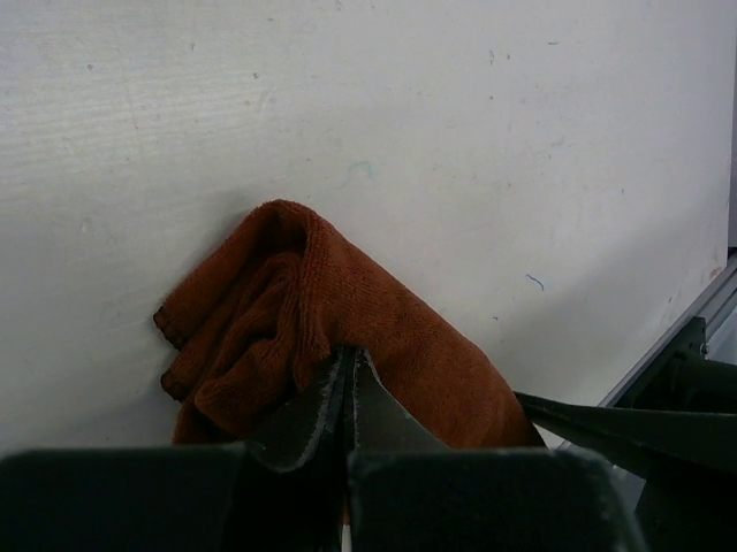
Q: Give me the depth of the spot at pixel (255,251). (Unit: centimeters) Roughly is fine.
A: 15 cm
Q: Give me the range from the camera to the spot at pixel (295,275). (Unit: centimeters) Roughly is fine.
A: 14 cm
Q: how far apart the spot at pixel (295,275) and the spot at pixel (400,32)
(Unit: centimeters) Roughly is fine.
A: 12 cm
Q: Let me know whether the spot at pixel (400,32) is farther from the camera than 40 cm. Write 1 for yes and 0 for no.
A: 0
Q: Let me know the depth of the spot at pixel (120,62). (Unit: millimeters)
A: 128 mm
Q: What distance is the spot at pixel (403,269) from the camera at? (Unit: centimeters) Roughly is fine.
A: 21 cm
